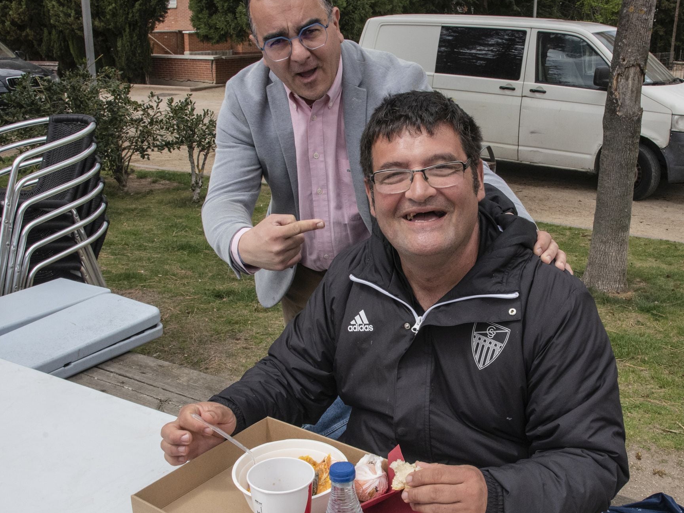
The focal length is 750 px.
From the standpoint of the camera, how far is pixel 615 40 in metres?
5.39

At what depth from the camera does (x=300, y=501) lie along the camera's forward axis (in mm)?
1348

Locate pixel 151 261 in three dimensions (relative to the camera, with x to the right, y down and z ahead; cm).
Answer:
(-170, 6, 696)

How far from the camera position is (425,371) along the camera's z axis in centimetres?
190

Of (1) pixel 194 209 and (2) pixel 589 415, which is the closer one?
(2) pixel 589 415

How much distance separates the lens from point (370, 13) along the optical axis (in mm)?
18825

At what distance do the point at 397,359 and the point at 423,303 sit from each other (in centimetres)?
19

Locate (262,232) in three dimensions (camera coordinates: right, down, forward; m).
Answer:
(-0.23, -0.07, 2.24)

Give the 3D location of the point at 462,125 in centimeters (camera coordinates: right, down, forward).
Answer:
(32, -34, 195)

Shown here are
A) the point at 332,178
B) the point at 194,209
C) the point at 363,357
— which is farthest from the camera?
the point at 194,209

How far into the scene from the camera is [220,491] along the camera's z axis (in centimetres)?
168

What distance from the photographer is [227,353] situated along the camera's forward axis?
5.01 meters

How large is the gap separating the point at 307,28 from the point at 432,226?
0.90 meters

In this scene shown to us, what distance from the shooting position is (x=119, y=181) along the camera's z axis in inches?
374

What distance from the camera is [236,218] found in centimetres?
261

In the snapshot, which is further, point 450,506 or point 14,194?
point 14,194

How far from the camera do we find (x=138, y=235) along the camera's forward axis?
7806 mm

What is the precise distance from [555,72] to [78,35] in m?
16.9

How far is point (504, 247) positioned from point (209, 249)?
18.7 feet

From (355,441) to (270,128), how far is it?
1.22 m

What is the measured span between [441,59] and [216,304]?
18.6 feet

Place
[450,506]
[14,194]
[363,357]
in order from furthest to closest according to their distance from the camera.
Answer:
[14,194]
[363,357]
[450,506]

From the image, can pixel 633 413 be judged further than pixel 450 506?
Yes
